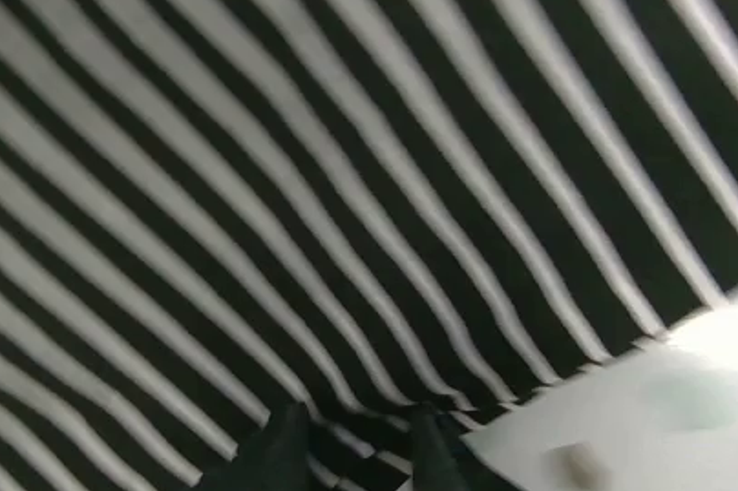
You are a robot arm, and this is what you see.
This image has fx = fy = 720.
How far are the fingers' ends from the striped cloth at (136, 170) in centimetres? Return JSON.
Answer:
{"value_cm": 6.8}
